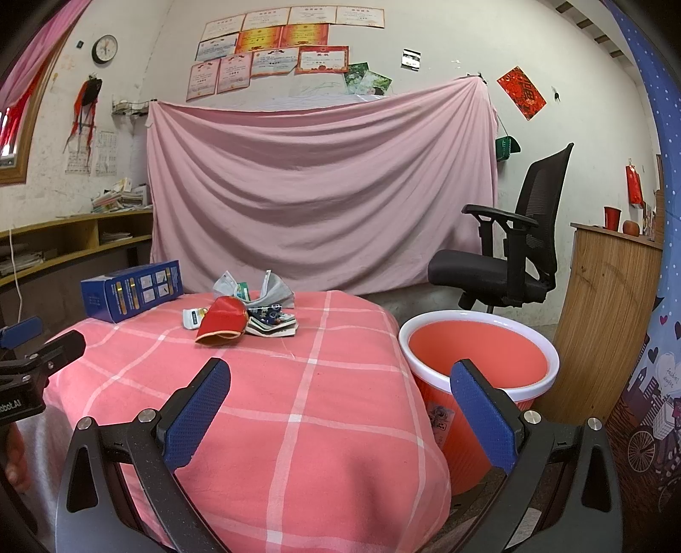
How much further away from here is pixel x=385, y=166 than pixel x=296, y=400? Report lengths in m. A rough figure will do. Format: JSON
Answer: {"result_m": 0.92}
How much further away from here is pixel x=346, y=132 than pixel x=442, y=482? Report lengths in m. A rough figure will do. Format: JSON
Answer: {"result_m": 0.94}
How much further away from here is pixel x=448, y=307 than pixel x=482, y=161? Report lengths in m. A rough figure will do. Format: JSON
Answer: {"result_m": 0.25}
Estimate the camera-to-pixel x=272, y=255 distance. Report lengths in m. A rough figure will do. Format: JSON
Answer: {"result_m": 1.20}
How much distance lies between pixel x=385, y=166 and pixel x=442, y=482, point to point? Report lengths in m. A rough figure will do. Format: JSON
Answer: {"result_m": 1.21}
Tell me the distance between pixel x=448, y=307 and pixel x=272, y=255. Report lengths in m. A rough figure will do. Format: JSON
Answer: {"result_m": 0.96}
